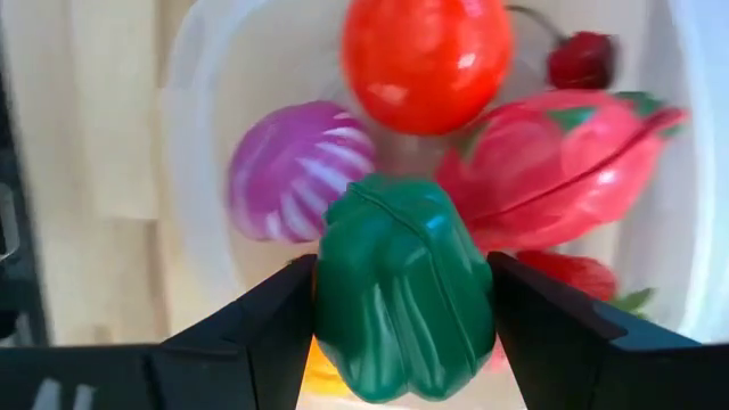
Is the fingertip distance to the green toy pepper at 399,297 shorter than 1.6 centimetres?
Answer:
no
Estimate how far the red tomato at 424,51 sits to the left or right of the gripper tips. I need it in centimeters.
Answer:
right 0.3 centimetres
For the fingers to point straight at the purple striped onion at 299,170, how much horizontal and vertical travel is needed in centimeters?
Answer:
left 3.3 centimetres and up 2.5 centimetres
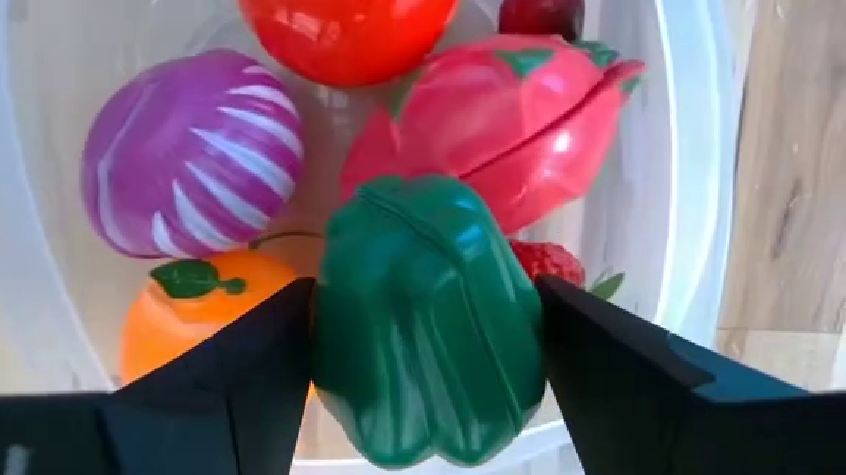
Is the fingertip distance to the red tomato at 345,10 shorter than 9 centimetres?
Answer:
yes
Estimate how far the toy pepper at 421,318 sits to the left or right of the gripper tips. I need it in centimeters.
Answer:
left 0.4 centimetres
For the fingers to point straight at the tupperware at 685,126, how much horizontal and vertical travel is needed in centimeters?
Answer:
right 8.2 centimetres and up 3.0 centimetres
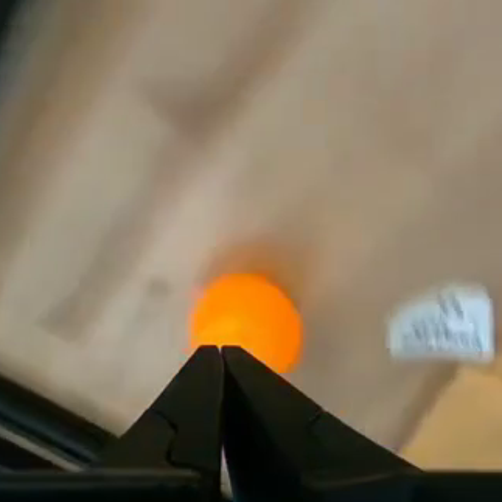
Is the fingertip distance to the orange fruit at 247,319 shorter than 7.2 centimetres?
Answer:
no
